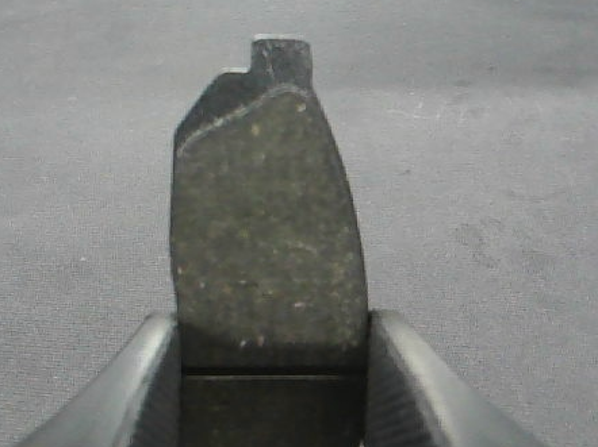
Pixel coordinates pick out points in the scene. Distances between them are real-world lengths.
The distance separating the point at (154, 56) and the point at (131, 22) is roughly 0.10 m.
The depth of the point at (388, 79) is 0.64 m.
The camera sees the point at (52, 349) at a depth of 0.41 m.
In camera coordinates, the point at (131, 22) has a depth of 0.77 m.
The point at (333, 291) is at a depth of 0.12 m.
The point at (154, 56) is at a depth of 0.70 m.
